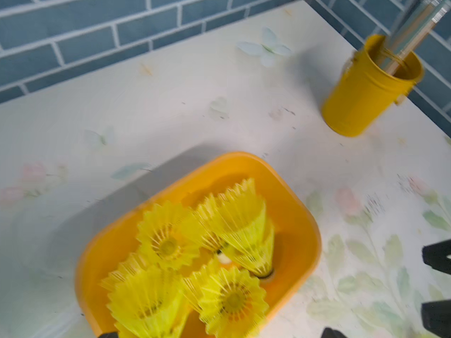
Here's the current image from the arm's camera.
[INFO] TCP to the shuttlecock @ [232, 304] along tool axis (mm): 109
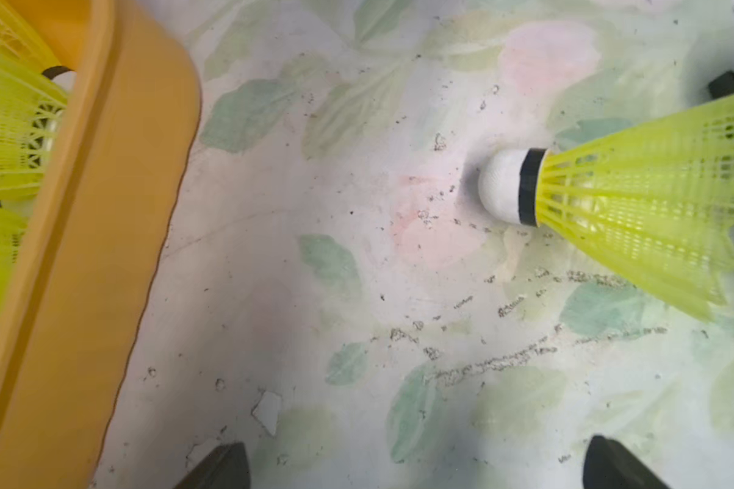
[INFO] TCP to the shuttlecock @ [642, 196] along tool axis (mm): 48
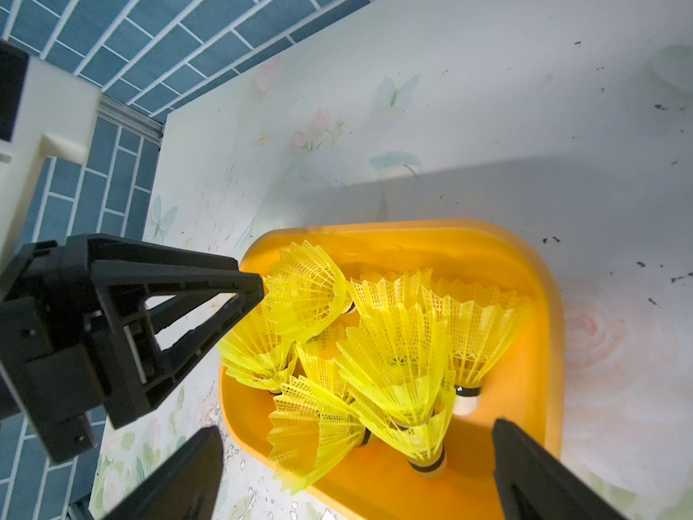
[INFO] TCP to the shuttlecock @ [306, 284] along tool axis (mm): 132
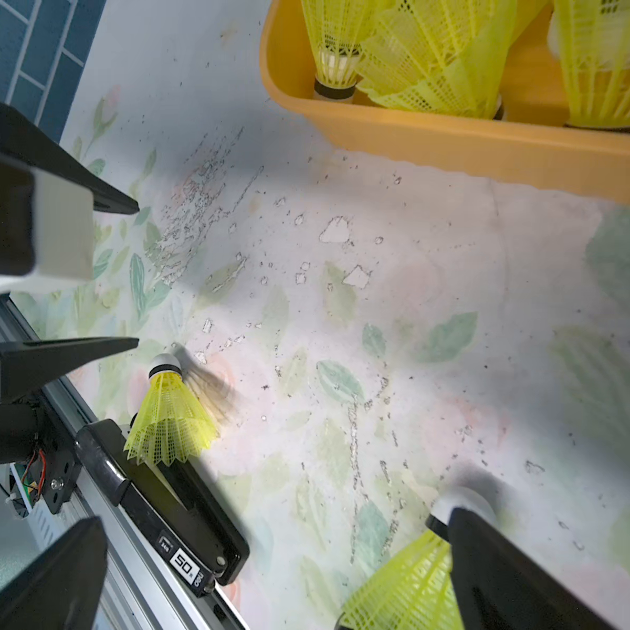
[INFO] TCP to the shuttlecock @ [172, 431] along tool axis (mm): 143
